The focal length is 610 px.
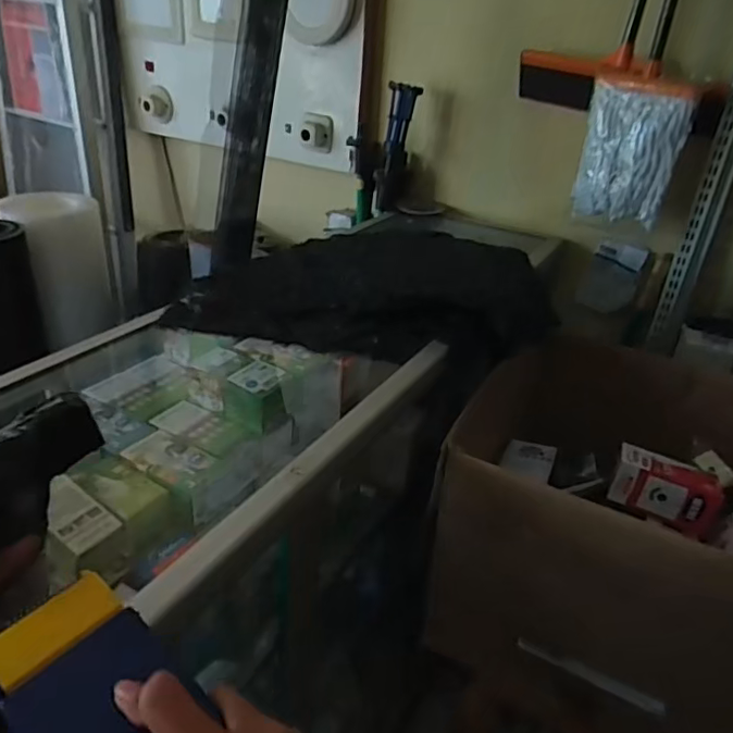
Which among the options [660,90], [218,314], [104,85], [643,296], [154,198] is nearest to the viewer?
[218,314]

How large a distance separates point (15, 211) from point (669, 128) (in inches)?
60.76

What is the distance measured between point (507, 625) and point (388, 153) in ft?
3.732

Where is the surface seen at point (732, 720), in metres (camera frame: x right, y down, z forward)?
(0.531, 0.514, 0.884)

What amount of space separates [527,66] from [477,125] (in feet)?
0.668

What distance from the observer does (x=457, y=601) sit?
2.745 feet

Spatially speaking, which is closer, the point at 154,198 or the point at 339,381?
the point at 339,381

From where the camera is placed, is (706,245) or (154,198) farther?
(154,198)

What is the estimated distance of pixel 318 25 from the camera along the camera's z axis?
1.511 metres

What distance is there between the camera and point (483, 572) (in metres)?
0.794

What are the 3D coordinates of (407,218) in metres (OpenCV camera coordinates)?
(0.104, -0.379, 1.554)

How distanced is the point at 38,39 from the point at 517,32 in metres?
1.491

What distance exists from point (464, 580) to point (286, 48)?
1.378m

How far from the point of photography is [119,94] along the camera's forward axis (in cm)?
197.4

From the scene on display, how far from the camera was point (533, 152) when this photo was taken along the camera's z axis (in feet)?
4.585

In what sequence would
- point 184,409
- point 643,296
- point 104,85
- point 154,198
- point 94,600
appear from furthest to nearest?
point 154,198 → point 104,85 → point 643,296 → point 184,409 → point 94,600

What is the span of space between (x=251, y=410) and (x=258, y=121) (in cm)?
69.9

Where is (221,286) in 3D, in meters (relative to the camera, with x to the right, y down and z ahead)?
(-0.233, -0.128, 0.978)

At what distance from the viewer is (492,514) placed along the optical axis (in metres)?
0.750

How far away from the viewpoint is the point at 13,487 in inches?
11.77

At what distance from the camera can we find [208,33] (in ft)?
5.687

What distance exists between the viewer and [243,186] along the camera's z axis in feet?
3.876

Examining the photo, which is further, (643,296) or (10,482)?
(643,296)
